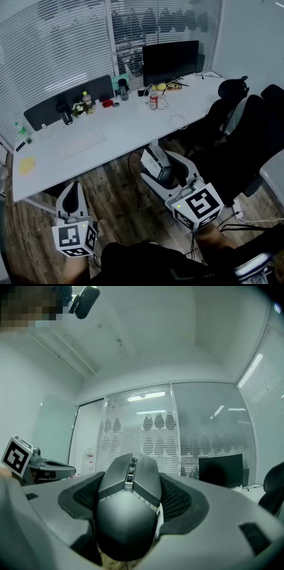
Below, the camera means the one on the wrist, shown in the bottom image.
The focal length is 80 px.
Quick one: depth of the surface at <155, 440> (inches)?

44.4

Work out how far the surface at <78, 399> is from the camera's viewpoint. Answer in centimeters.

178.0

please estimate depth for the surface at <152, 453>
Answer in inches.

42.5

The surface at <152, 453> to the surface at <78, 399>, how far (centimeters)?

223.3

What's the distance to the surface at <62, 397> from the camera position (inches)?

52.7

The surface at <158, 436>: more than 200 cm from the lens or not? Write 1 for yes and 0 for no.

0

